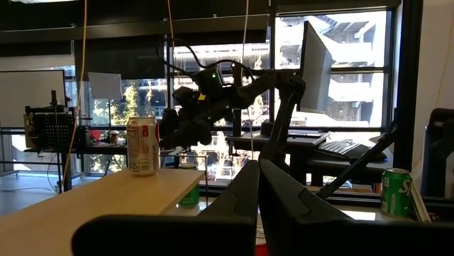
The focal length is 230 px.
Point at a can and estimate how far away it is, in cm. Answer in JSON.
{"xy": [142, 145], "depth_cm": 48.2}
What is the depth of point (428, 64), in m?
2.392
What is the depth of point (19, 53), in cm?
349.5
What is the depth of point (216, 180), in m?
0.864
